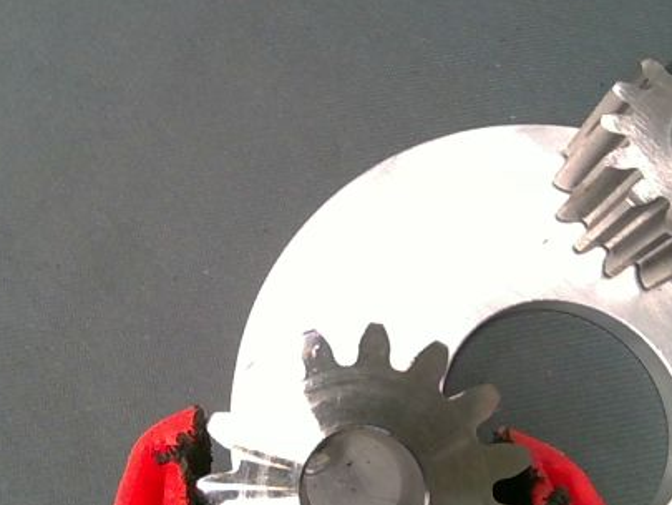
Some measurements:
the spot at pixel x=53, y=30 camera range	6 inches
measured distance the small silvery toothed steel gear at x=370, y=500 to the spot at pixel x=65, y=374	3 inches
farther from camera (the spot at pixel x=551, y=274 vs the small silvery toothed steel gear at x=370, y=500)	the spot at pixel x=551, y=274
